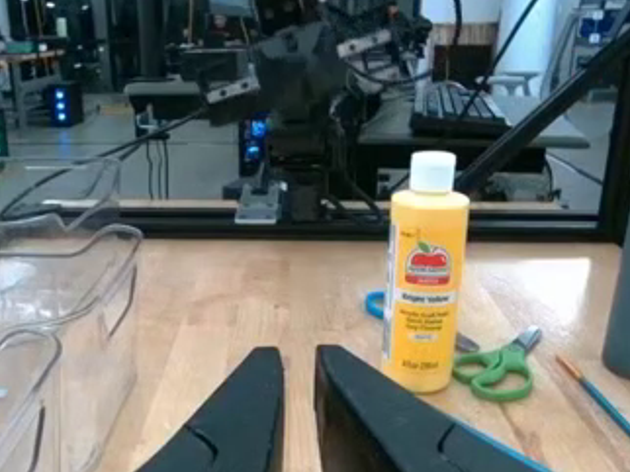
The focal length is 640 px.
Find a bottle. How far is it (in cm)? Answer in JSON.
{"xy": [429, 208], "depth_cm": 39.4}
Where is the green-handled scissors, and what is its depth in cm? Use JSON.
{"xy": [482, 369], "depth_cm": 47.1}
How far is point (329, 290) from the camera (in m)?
0.622
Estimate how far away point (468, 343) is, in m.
0.512
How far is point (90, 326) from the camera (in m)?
0.352
